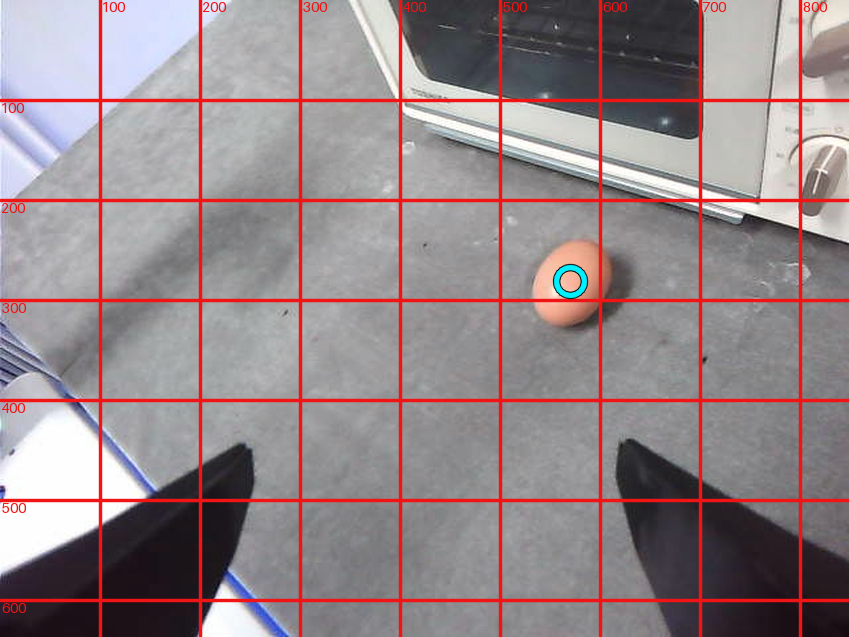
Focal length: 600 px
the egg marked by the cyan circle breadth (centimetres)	5.6
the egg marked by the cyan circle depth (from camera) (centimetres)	35.6
